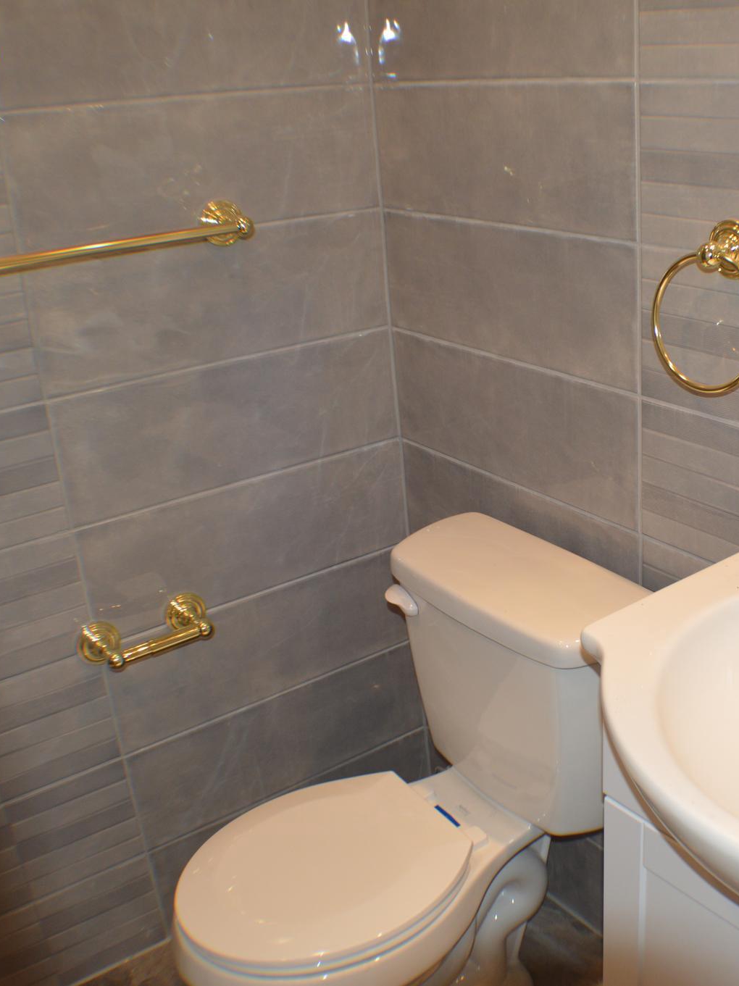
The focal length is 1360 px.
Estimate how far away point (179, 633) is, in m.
1.965
